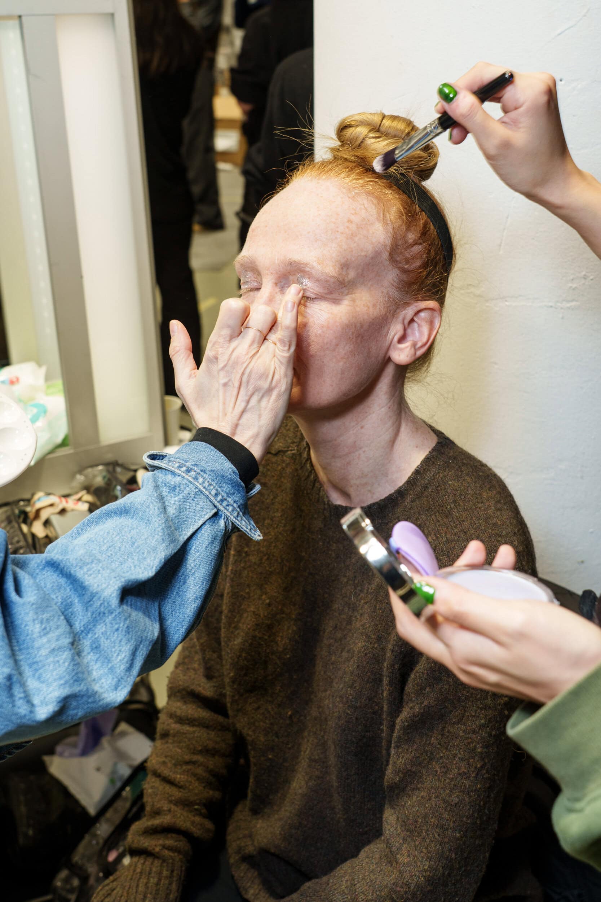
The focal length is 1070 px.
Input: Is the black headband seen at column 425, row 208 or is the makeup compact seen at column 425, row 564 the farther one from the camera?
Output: the black headband
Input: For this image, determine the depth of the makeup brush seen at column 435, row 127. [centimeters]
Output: 77.1 cm
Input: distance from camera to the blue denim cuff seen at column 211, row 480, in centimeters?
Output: 67.0 cm
